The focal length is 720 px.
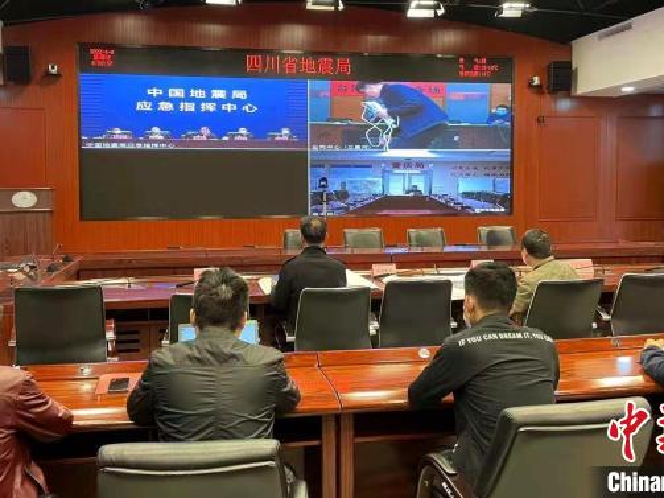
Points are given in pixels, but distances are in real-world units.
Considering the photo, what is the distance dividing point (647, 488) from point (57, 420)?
5.21ft

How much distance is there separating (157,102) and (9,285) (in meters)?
4.82

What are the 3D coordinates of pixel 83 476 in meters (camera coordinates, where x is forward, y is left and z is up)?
(2.54, 0.88, -0.81)

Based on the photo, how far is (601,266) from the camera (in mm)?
6097

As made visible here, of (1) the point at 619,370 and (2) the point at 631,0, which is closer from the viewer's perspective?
(1) the point at 619,370

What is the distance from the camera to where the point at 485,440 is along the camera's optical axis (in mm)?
2017

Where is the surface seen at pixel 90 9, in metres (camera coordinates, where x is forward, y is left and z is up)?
(8.49, 2.86, 2.83)

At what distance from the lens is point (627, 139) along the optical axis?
10.4 meters

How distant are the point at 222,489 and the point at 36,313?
92.3 inches

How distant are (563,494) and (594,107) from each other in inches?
366

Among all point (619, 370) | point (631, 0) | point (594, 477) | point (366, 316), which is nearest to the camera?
point (594, 477)

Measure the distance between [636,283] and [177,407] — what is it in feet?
10.3

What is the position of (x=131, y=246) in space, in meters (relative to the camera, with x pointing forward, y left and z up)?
(8.80, 2.46, 0.03)

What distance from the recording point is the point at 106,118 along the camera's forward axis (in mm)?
8631

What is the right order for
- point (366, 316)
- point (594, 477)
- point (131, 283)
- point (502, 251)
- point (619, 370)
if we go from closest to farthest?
point (594, 477)
point (619, 370)
point (366, 316)
point (131, 283)
point (502, 251)

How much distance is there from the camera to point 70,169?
8.63 m

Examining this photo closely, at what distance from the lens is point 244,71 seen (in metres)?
8.98

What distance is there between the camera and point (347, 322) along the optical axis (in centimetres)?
381

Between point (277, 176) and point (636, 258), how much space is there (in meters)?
4.33

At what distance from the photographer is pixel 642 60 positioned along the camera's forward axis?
8577 millimetres

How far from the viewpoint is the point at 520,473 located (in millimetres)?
1782

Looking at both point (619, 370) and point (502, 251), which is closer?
point (619, 370)

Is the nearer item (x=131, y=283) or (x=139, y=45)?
(x=131, y=283)
